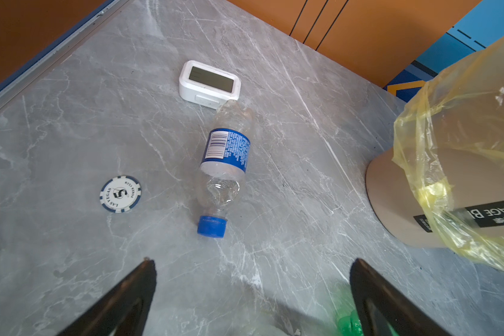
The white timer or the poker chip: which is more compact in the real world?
The poker chip
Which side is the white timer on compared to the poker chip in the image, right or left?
Right
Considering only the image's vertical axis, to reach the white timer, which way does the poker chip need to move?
Up
